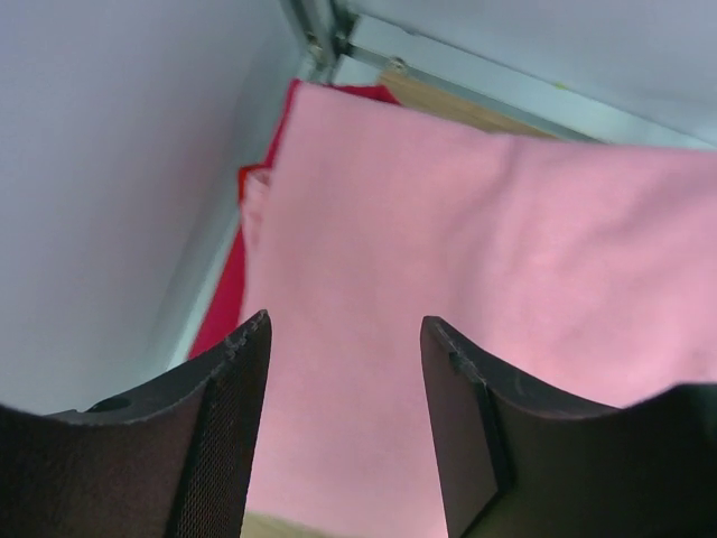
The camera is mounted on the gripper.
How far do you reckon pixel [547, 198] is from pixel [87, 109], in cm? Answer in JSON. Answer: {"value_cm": 19.7}
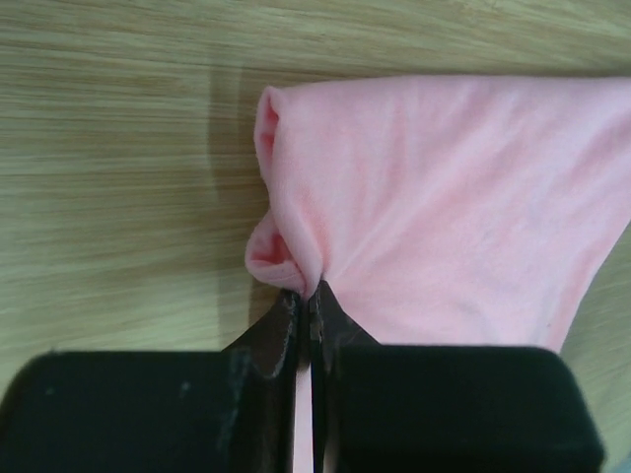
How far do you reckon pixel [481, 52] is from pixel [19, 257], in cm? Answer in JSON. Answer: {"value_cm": 18.3}
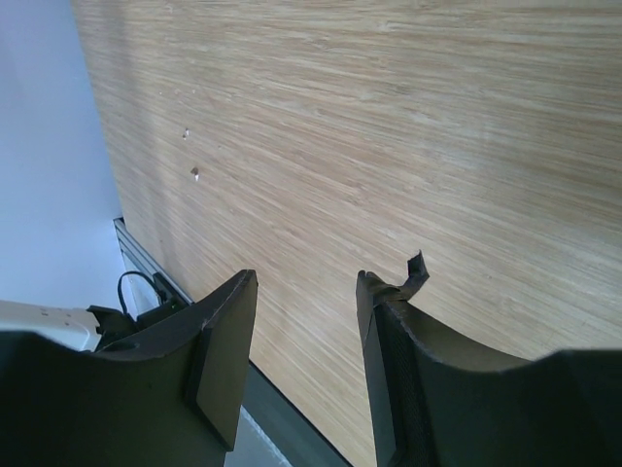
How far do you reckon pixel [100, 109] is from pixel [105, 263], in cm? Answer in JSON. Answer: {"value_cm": 34.3}
